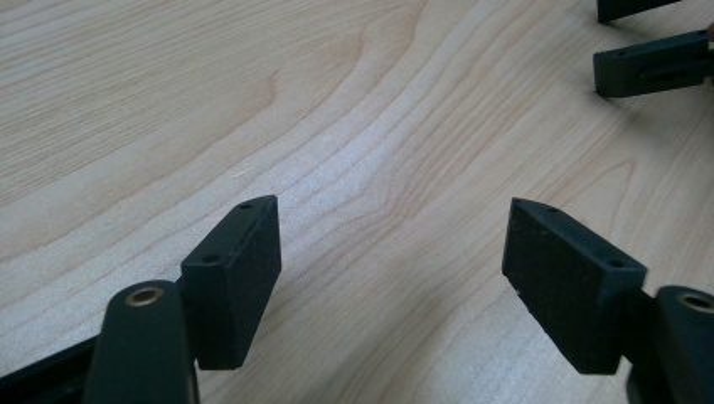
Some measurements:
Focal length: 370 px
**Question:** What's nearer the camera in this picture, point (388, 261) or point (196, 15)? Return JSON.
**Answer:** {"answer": "point (388, 261)"}

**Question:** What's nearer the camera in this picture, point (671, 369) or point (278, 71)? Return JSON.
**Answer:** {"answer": "point (671, 369)"}

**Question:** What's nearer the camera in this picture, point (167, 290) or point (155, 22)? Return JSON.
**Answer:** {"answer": "point (167, 290)"}

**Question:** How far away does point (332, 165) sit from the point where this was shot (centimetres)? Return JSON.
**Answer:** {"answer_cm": 13.6}

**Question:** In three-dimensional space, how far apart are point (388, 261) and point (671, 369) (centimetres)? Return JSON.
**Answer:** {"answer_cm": 7.8}

